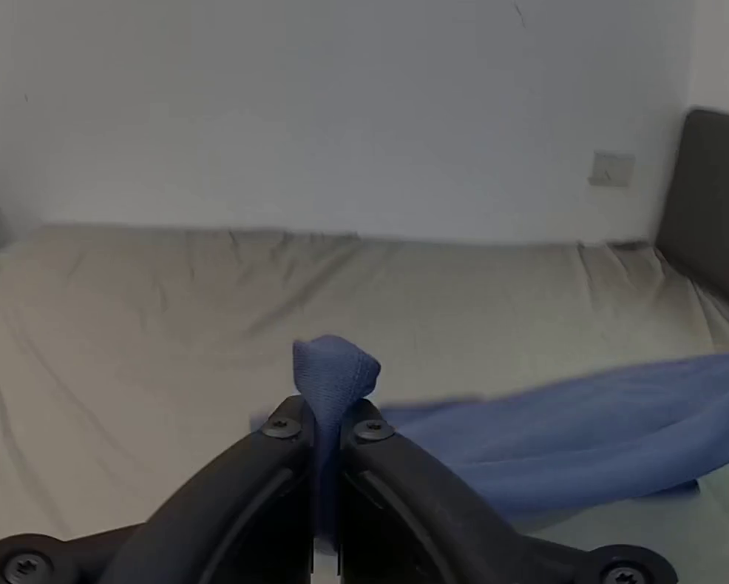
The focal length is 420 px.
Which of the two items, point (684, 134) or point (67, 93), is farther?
point (684, 134)

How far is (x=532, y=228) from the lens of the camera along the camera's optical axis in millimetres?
1195

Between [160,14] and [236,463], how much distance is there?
1106mm

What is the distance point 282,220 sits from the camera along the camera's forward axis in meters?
1.10

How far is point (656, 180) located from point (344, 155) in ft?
3.41

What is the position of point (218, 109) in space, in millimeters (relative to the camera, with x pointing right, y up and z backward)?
(-364, 446, -935)

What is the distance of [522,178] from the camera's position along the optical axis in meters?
1.11

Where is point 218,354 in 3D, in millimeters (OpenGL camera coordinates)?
(-237, -108, -667)

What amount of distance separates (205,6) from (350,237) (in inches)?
28.00

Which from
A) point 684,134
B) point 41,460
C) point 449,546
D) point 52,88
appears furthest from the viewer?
point 684,134

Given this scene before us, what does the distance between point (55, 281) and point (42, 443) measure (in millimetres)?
478

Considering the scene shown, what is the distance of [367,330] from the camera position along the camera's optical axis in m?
0.77

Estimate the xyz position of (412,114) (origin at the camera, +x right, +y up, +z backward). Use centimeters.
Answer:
(12.6, 44.3, -99.3)

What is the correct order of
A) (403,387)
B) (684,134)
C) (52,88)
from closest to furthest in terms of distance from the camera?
(403,387) < (52,88) < (684,134)

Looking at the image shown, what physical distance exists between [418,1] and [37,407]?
1.14 m

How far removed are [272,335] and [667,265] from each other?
47.06 inches

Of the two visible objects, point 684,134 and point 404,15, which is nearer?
point 404,15

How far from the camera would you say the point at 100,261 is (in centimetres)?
86.8

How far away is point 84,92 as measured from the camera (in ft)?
2.82

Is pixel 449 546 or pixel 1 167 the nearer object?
pixel 449 546

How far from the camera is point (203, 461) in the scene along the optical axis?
18.99 inches

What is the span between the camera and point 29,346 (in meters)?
0.58

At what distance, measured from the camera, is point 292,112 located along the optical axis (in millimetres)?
961
